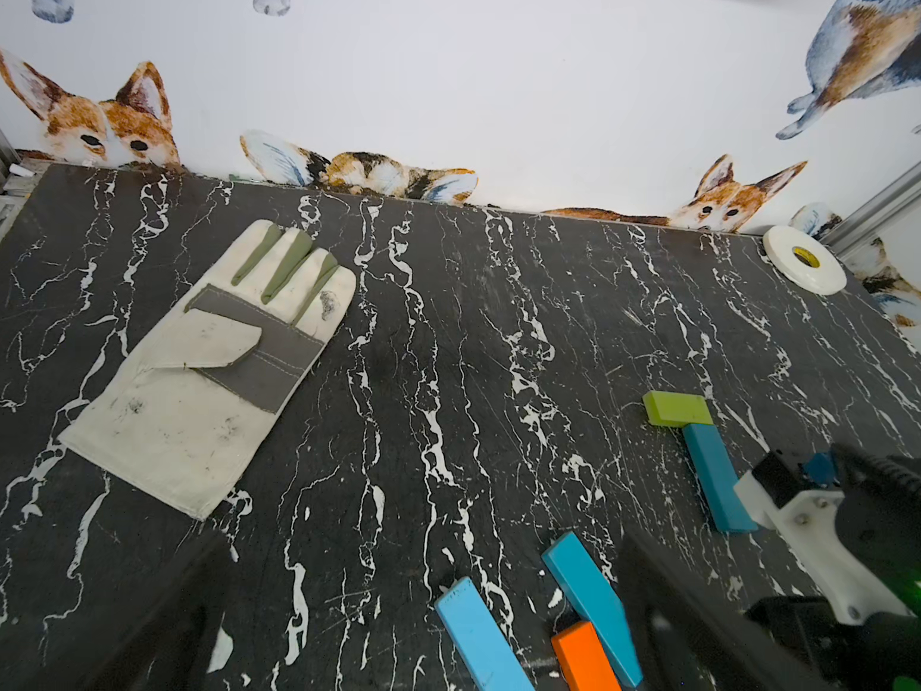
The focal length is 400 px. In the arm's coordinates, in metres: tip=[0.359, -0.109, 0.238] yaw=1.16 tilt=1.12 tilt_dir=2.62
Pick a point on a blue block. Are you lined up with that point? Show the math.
Blue block: at (483, 647)
Spot straight below the gripper: (352, 610)
Gap right in the picture ≈ 0.085 m
Gap up in the picture ≈ -0.018 m
Picture right, in the arm's axes = (cos(yaw), sin(yaw)) = (cos(1.16), sin(1.16)) = (0.399, 0.917)
Picture up, in the arm's axes = (-sin(yaw), cos(yaw)) = (-0.917, 0.399)
Move = gap right · picture right + gap up · picture up = 0.085 · (0.399, 0.917) + (-0.018) · (-0.917, 0.399) = (0.050, 0.071) m
Goal = tip + move = (0.359, -0.109) + (0.050, 0.071) = (0.409, -0.038) m
Length of the move = √(0.050² + 0.071²) = 0.087 m
Lined up (within 0.02 m)? 0.087 ≥ 0.02, so no
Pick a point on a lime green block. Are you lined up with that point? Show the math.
Lime green block: at (673, 409)
Spot straight below the gripper: (352, 610)
Gap right in the picture ≈ 0.298 m
Gap up in the picture ≈ 0.158 m
Picture right, in the arm's axes = (cos(yaw), sin(yaw)) = (cos(1.16), sin(1.16)) = (0.399, 0.917)
Picture up, in the arm's axes = (-sin(yaw), cos(yaw)) = (-0.917, 0.399)
Move = gap right · picture right + gap up · picture up = 0.298 · (0.399, 0.917) + 0.158 · (-0.917, 0.399) = (-0.026, 0.336) m
Goal = tip + move = (0.359, -0.109) + (-0.026, 0.336) = (0.333, 0.227) m
Length of the move = √((-0.026)² + 0.336²) = 0.337 m
Lined up (within 0.02 m)? 0.337 ≥ 0.02, so no
